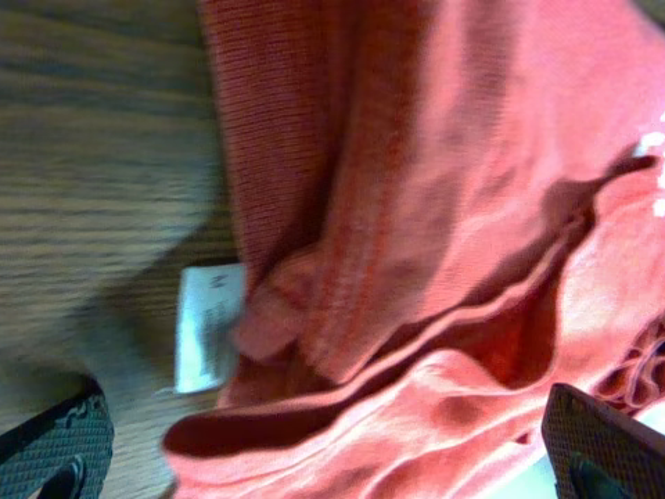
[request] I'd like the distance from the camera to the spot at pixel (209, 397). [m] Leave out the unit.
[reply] 0.111
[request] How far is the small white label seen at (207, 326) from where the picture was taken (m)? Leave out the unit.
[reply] 0.101
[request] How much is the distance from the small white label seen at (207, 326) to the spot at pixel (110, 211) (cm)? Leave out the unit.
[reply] 3.5
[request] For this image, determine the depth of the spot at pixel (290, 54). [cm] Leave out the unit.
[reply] 8.3
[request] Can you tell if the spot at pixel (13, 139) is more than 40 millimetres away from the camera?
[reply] Yes.
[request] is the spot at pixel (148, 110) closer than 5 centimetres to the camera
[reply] No.
